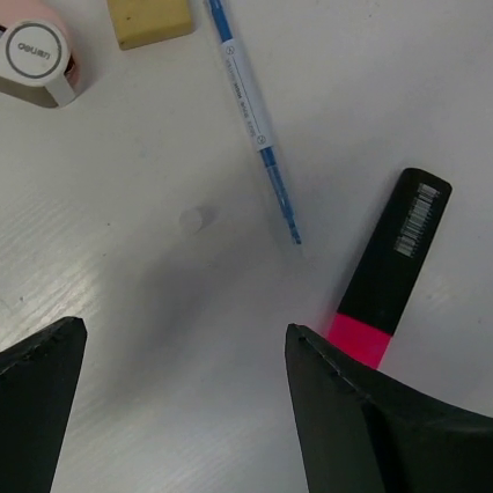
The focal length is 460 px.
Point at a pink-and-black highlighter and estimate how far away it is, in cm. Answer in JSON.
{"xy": [381, 286], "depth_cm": 19.7}
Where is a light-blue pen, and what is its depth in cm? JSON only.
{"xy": [237, 66], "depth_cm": 19.8}
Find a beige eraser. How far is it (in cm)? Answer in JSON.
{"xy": [142, 22], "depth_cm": 18.7}
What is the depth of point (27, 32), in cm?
17.1
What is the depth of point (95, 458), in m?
0.209
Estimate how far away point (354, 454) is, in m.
0.082
